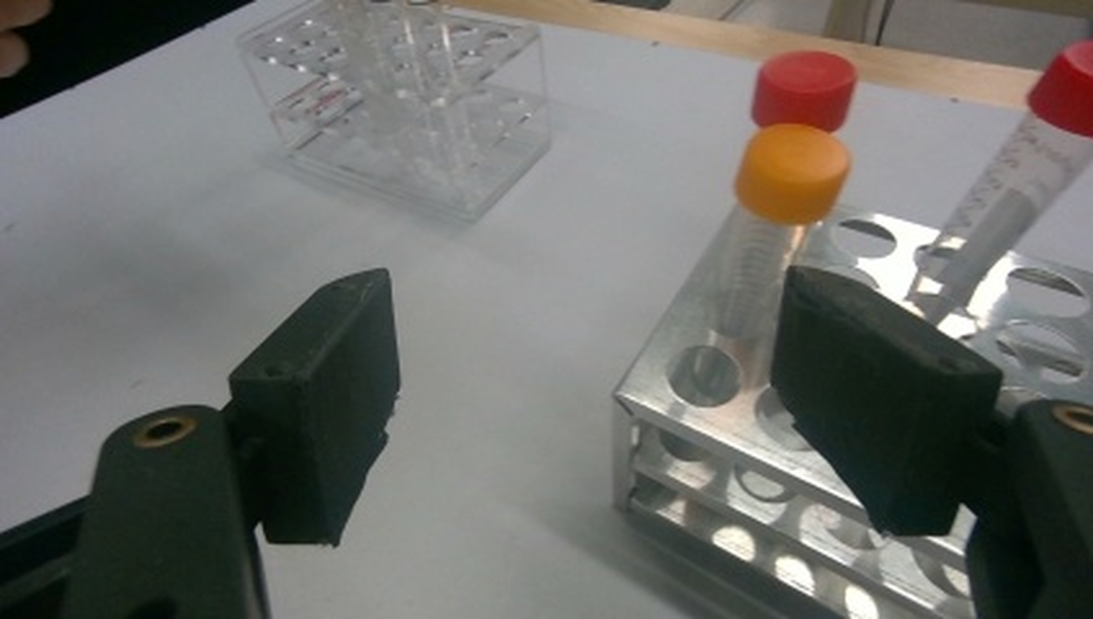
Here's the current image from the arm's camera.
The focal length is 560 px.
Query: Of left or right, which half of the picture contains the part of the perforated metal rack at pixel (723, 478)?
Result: right
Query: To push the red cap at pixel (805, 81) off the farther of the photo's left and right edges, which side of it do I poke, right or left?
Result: right
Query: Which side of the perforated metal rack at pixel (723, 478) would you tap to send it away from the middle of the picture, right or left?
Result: left
